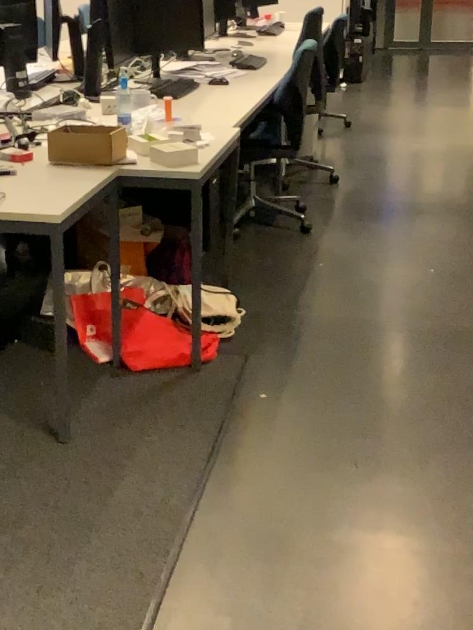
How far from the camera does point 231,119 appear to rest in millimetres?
4277

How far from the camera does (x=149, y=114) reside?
4075 mm

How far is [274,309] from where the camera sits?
4.20 meters

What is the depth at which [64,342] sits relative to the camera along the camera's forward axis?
3829 millimetres

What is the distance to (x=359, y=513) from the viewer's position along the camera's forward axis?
278 centimetres

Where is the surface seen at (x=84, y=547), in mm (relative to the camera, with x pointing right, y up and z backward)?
(-388, -586, -2621)

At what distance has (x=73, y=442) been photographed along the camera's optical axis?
312 centimetres

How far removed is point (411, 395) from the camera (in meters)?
3.47

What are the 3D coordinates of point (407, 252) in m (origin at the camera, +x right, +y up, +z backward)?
(0.82, 0.30, -4.90)

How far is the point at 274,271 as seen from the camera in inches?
183

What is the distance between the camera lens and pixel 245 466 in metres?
3.01
